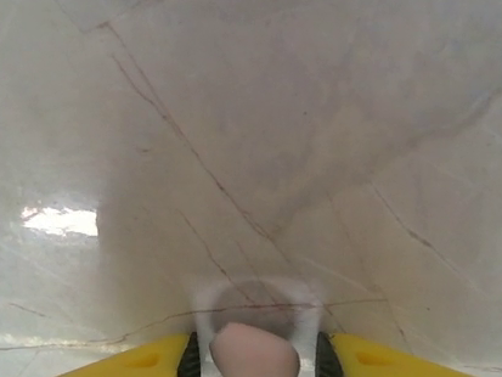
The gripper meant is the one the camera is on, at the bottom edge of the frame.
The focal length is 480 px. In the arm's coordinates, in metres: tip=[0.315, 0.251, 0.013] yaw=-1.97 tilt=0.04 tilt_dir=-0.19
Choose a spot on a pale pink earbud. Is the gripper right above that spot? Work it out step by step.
Pale pink earbud: pixel (257, 363)
Where the gripper would land: (257, 359)
Gap right in the image ≈ 0.000 m
Gap up in the image ≈ 0.004 m
Image right, in the arm's axes = (cos(yaw), sin(yaw)) = (cos(-1.97), sin(-1.97)) = (-0.389, -0.921)
Image up, in the arm's axes = (-sin(yaw), cos(yaw)) = (0.921, -0.389)
Move = gap right * image right + gap up * image up = 0.000 * (-0.389, -0.921) + 0.004 * (0.921, -0.389) = (0.004, -0.002) m
New position = tip + move = (0.315, 0.251) + (0.004, -0.002) = (0.319, 0.249) m
Distance to move = sqrt(0.004^2 + (-0.002)^2) = 0.004 m
Lined up (within 0.02 m)? 0.004 < 0.02, so yes
